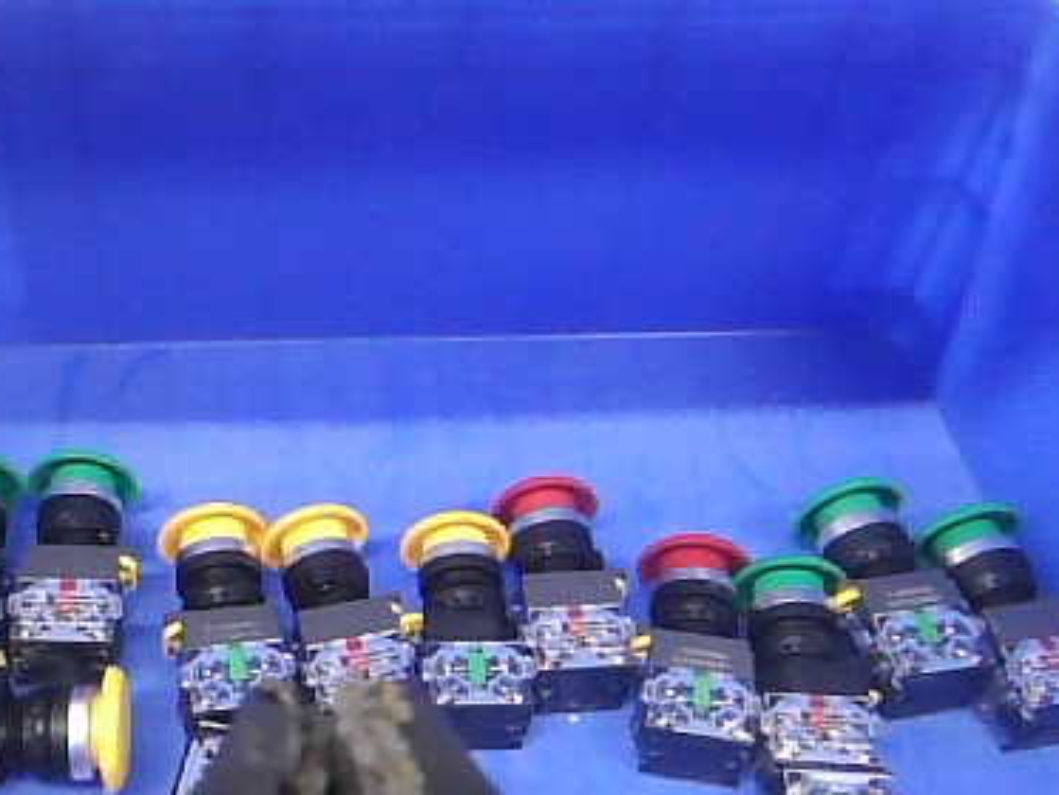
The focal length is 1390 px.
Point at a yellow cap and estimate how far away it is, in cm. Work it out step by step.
Pixel: (308, 523)
Opposite edges: (262, 545), (363, 518)
Apparent span = sqrt((363 - 262)^2 + (545 - 518)^2) = 105 px
True span ≈ 3.6 cm
Distance from the camera = focal length * true span / apparent span = 1390 * 3.6 / 105 = 47.7 cm
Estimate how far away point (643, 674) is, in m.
0.447
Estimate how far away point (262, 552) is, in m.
0.475
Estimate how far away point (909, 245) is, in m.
0.553
